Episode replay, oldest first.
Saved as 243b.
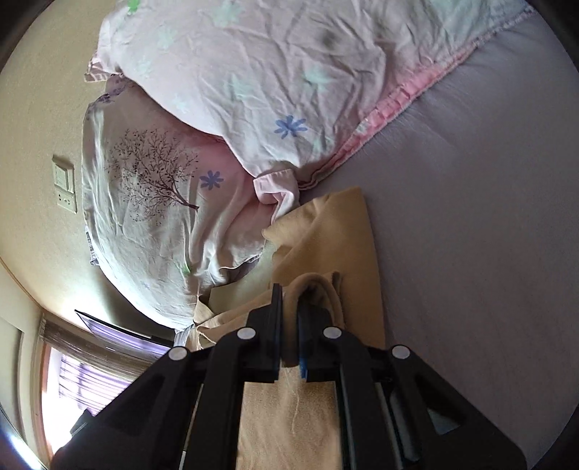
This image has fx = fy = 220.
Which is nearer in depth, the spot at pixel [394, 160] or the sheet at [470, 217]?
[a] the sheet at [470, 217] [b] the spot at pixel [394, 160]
a

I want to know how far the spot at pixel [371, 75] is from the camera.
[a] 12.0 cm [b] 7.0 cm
a

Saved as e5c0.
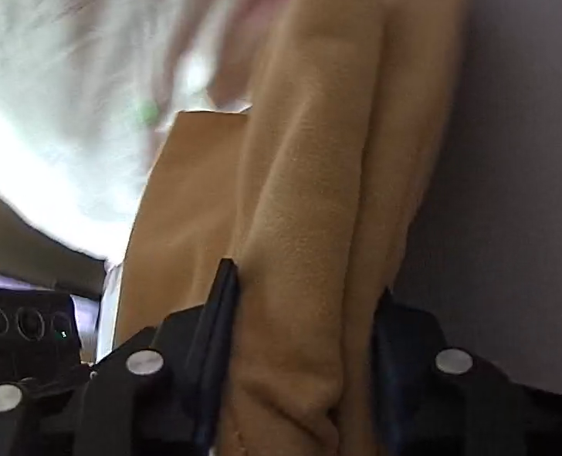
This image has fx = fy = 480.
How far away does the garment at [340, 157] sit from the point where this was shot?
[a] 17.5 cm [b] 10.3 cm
b

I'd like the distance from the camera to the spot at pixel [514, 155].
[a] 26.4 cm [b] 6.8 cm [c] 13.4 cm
c

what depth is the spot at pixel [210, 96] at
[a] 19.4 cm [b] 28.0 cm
b

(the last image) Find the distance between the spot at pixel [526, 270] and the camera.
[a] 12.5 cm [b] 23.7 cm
a

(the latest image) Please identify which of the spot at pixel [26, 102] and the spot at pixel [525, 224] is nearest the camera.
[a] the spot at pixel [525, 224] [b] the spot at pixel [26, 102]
a

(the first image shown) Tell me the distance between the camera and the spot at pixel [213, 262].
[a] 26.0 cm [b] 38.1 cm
a

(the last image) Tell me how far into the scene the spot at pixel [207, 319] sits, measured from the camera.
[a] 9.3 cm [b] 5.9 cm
a

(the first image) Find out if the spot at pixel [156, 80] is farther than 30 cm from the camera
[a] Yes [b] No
b

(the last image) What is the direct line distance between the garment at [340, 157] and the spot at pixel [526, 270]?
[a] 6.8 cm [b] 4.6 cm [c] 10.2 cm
a

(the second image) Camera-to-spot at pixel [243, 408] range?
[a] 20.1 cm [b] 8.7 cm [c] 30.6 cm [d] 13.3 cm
b

